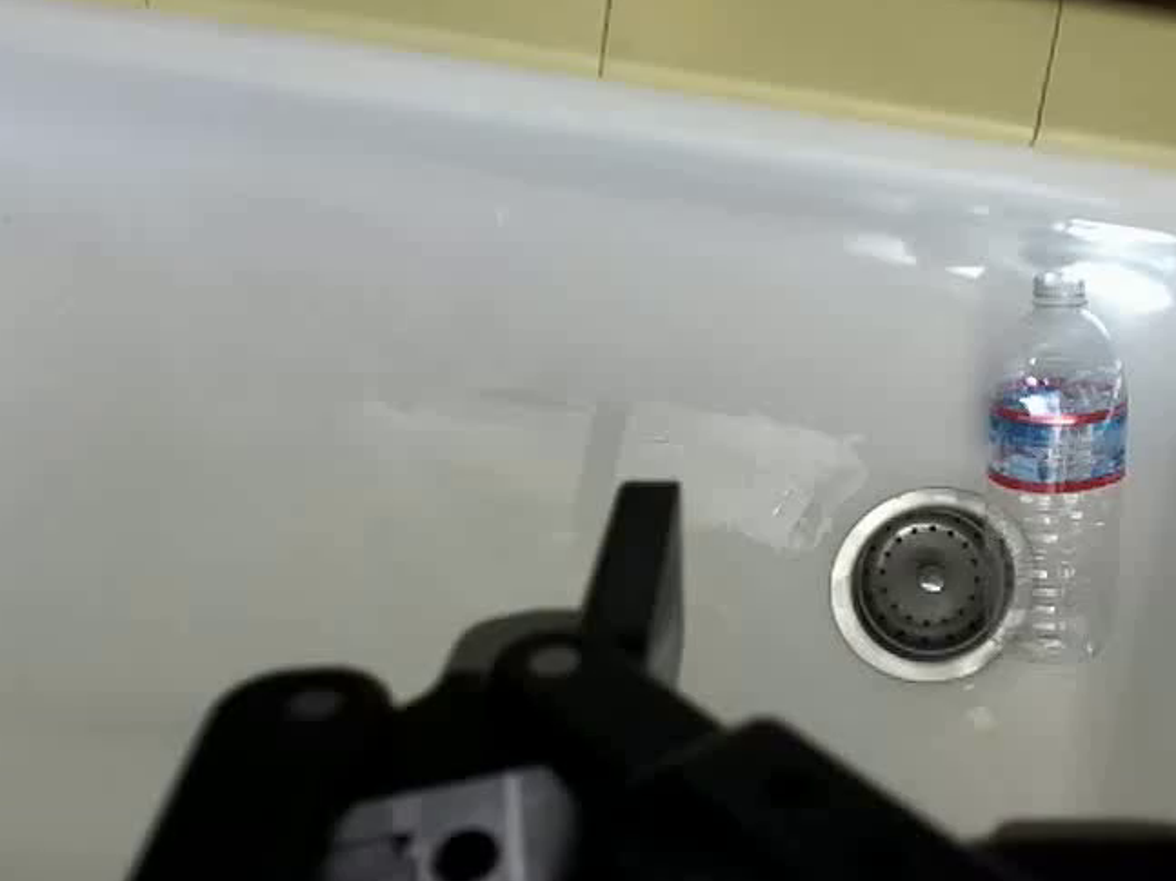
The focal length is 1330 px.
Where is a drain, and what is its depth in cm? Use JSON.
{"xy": [927, 553], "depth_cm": 73.2}
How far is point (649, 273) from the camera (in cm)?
67.1
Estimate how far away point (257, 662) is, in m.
0.72
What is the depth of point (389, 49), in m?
0.47
